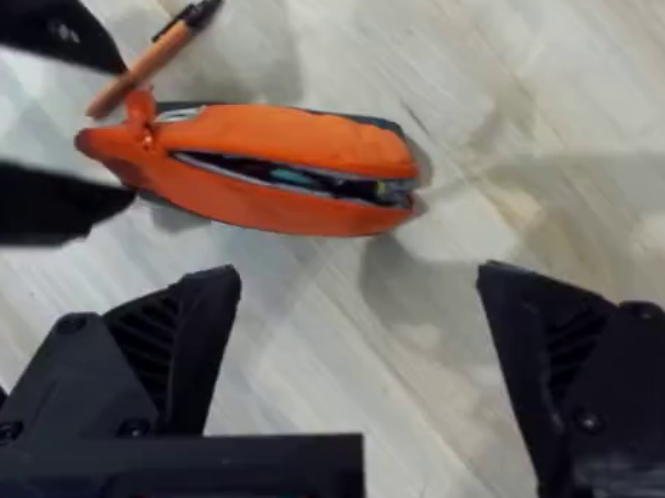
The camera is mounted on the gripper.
pixel 259,418 or pixel 201,111 nearer to camera
Tell me briefly.
Pixel 201,111 is nearer the lens.
How far into the scene is pixel 62,204, counting from the camera? Tell me briefly.
Around 302 mm.
Judge whether pixel 161,154 lies more than 630 mm away from the camera. True or false?
false
how far between pixel 62,204 and pixel 213,16
Tell me briefly.
Around 185 mm.
Depth reading at pixel 537,86? Tell me briefly.
Depth: 336 mm.
What is the distance between the camera and pixel 213,16? Tell me briefly.
It's roughly 393 mm from the lens.
